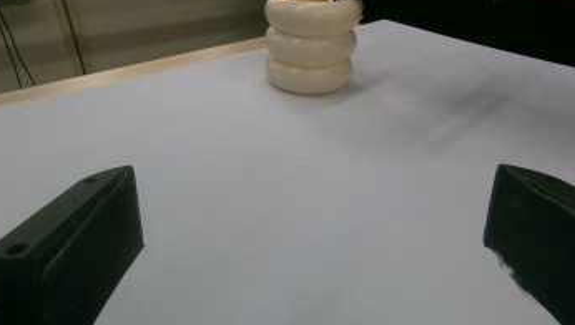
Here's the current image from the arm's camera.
Q1. Please report the distance between the lens and the holder at 309,40. Give it in centimeters. Reply in plain English.
A1. 37.0 centimeters from the camera.

Q2. Which one's further back, the surface at 208,146 or the surface at 278,271? Reply in plain English.
A2. It would be the surface at 208,146.

Q3. Which has the larger depth value, the surface at 562,266 or the surface at 482,299? Reply in plain English.
A3. The surface at 482,299 is the more distant one.

Q4. Which is further off, the surface at 147,27 or the surface at 417,269? Reply in plain English.
A4. The surface at 147,27 is the more distant one.

Q5. Guess how far the surface at 432,299 is from the lens. Give it in centimeters. Reply in plain English.
A5. It's about 20.1 centimeters away.

Q6. Please give distance of the holder at 309,40 from the surface at 417,269. Give it in centimeters. Reply in plain English.
A6. The distance is about 24.9 centimeters.

Q7. Distance between the surface at 147,27 and the surface at 208,146 please
Give it in centimeters. Reply in plain English.
A7. It's about 142.6 centimeters.

Q8. Roughly how far is the surface at 432,299 from the surface at 562,266 in the actual scene, in centimeters? Reply in plain English.
A8. I'd say 14.0 centimeters.

